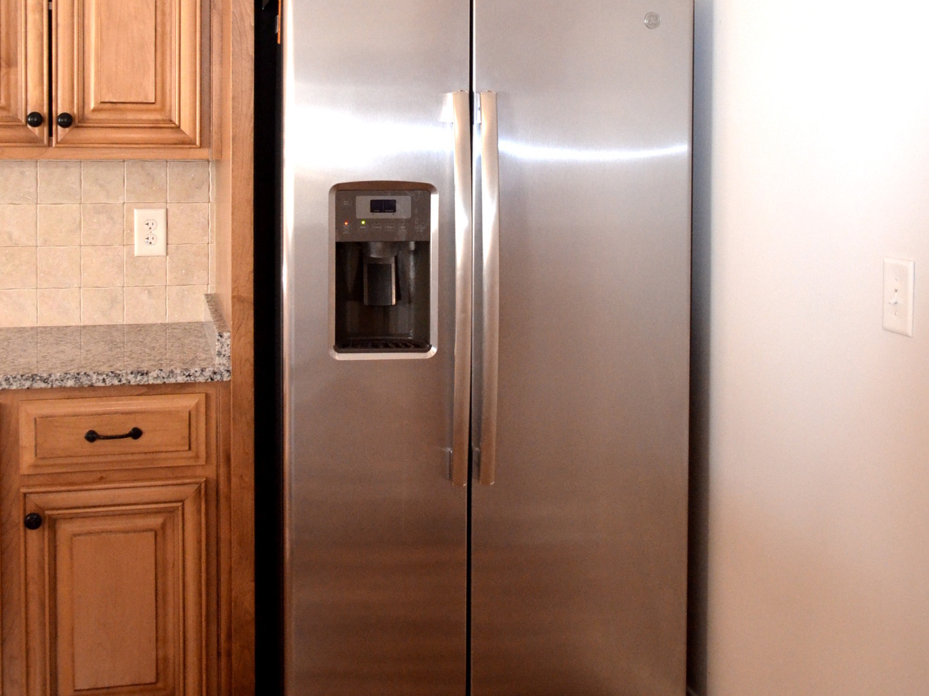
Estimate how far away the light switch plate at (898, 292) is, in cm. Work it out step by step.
Opposite edges: (899, 260), (897, 333)
Real span ≈ 12.2 cm
Apparent span = sqrt((899 - 897)^2 + (333 - 260)^2) = 73 px
Focal length ≈ 1170 px
Distance from the camera = focal length * real span / apparent span = 1170 * 12.2 / 73 = 195.5 cm
